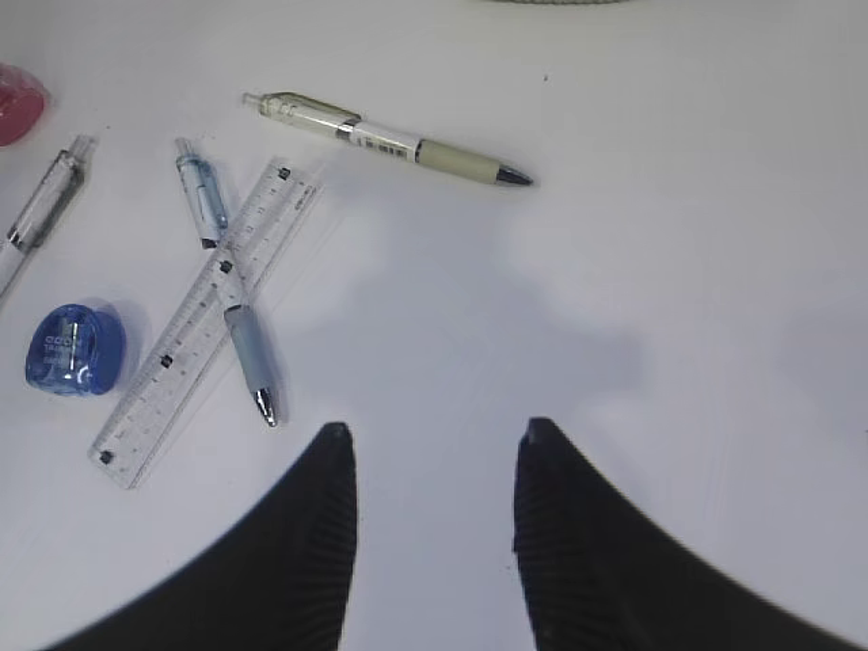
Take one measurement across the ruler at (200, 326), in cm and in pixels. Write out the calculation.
Real span ≈ 16.2 cm
Edges: (108, 475), (298, 171)
Span in the image = √((298 - 108)² + (475 - 171)²) = 358 px
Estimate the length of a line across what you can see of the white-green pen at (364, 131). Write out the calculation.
Real span ≈ 15.0 cm
Edges: (245, 93), (529, 184)
Span in the image = √((529 - 245)² + (184 - 93)²) = 298 px
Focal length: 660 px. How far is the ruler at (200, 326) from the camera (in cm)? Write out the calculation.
Depth = focal length · real span / span in the image = 660 · 16.2 / 358 = 29.9 cm
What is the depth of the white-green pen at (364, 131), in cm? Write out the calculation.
Depth = focal length · real span / span in the image = 660 · 15.0 / 298 = 33.2 cm
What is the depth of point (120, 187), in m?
0.333
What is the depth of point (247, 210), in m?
0.318
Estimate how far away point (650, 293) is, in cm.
28.3
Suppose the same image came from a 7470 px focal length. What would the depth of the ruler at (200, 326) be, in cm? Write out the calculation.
Depth = focal length · real span / span in the image = 7470 · 16.2 / 358 = 338.0 cm
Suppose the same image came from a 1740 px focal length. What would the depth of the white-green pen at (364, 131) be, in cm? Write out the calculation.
Depth = focal length · real span / span in the image = 1740 · 15.0 / 298 = 87.6 cm
